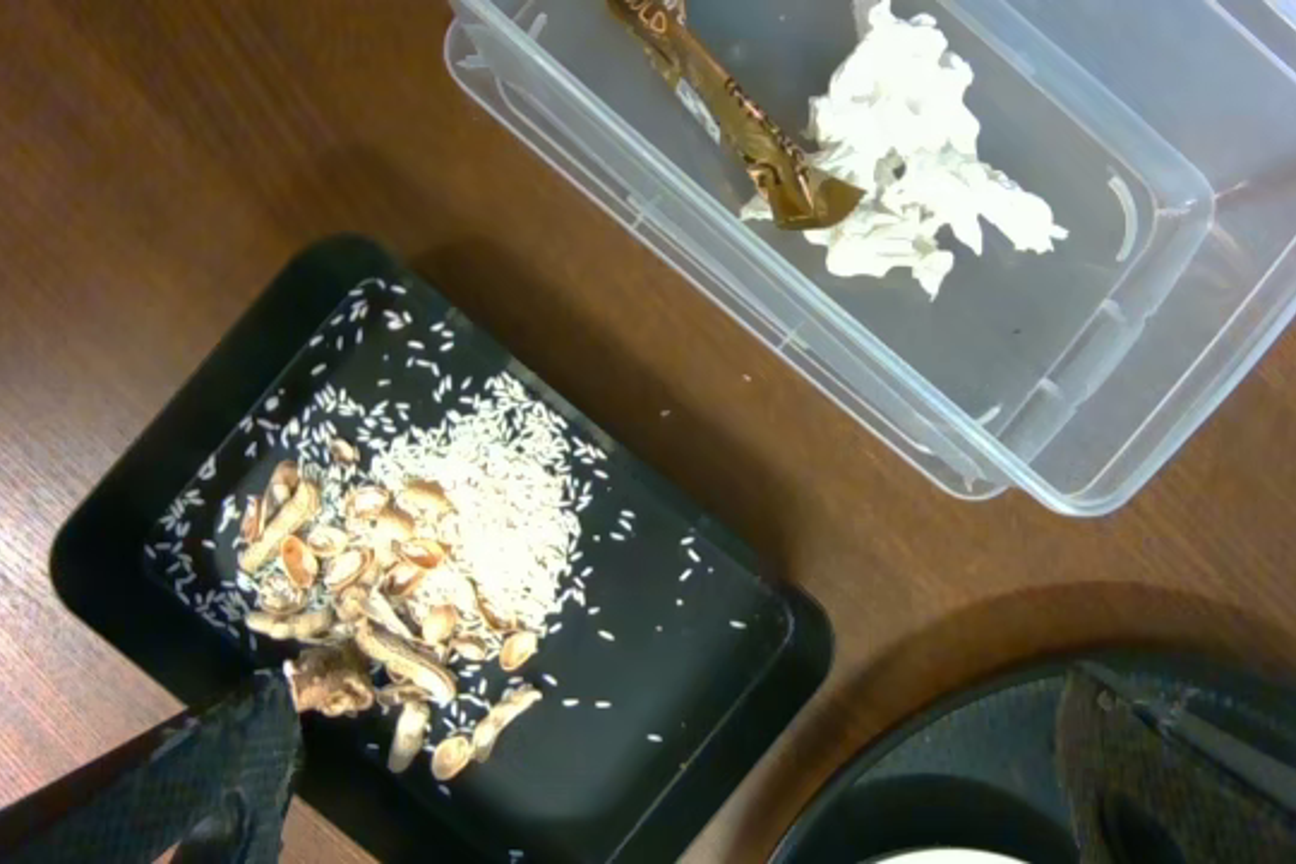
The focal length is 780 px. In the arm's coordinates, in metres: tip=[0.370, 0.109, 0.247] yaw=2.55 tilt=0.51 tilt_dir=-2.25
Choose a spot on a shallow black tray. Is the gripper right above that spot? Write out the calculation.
Shallow black tray: at (589, 793)
Where the gripper would land: (655, 543)
Offset right in the image ≈ -0.028 m
Offset up in the image ≈ -0.110 m
Image right, in the arm's axes = (cos(yaw), sin(yaw)) = (cos(2.55), sin(2.55)) = (-0.830, 0.558)
Image up, in the arm's axes = (-sin(yaw), cos(yaw)) = (-0.558, -0.830)
Move = offset right × image right + offset up × image up = -0.028 × (-0.830, 0.558) + (-0.110) × (-0.558, -0.830) = (0.085, 0.076) m
Target = tip + move = (0.370, 0.109) + (0.085, 0.076) = (0.455, 0.185) m
Length of the move = √(0.085² + 0.076²) = 0.114 m
Lined up (within 0.02 m)? 0.114 ≥ 0.02, so no
